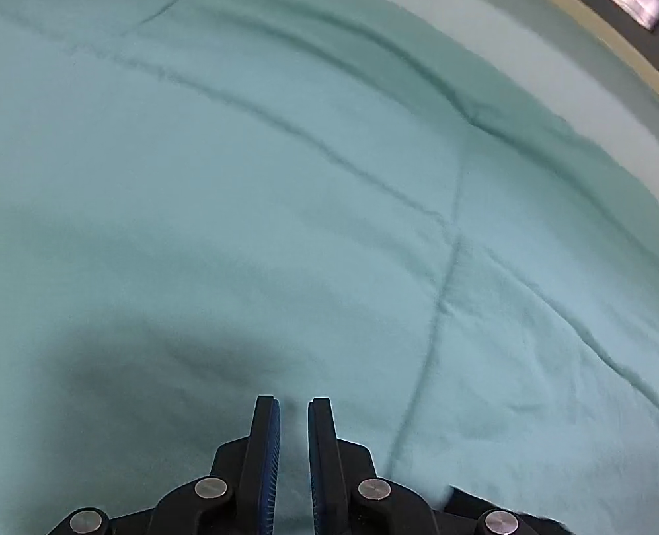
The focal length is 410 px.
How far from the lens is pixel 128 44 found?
0.300m

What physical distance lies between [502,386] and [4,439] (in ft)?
0.823

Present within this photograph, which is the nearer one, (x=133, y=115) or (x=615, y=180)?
(x=133, y=115)

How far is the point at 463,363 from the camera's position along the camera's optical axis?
0.219m

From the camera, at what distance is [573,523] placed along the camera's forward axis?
0.590 feet

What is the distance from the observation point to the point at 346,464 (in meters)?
0.085

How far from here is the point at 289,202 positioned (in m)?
0.239

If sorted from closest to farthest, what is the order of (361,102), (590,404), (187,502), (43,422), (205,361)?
(187,502) → (43,422) → (205,361) → (590,404) → (361,102)

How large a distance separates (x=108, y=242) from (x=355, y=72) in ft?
1.078

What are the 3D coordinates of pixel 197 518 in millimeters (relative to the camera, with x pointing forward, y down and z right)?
(60, 44, -23)

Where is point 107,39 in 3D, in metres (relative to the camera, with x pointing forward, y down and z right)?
(0.296, -0.219, -0.200)

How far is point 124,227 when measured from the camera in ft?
0.593

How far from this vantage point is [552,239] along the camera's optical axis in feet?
1.198

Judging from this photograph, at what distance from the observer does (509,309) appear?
0.269 meters

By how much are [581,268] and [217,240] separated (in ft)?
1.161

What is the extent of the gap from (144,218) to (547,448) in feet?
0.871

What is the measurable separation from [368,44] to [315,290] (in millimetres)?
350

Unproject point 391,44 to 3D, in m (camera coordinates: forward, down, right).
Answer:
(0.428, -0.263, 0.077)

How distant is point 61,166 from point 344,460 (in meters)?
0.210

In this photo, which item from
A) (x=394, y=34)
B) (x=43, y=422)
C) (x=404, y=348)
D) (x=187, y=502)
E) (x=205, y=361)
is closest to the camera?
(x=187, y=502)

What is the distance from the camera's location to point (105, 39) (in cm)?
29.5

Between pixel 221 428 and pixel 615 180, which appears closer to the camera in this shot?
pixel 221 428

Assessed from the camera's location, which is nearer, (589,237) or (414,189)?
(414,189)
